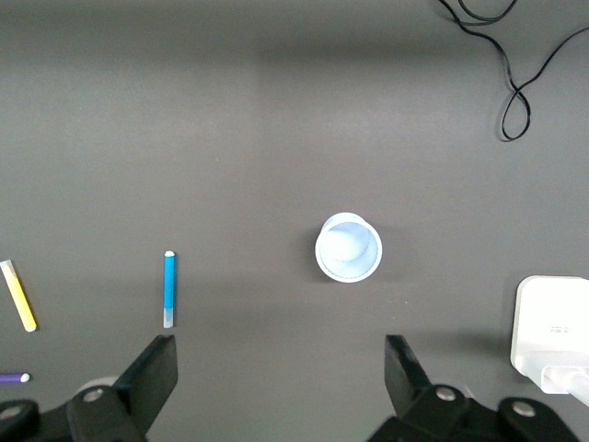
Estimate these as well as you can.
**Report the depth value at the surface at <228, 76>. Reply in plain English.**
56.0 cm, roughly.

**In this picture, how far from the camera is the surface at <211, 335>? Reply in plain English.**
I'd estimate 61.7 cm.

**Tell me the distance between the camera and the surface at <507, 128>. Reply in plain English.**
Approximately 54.8 cm.

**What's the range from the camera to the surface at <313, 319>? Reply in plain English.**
Estimated at 60.3 cm.

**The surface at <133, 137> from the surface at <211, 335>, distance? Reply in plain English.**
35.8 cm or so.

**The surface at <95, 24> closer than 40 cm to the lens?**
nope

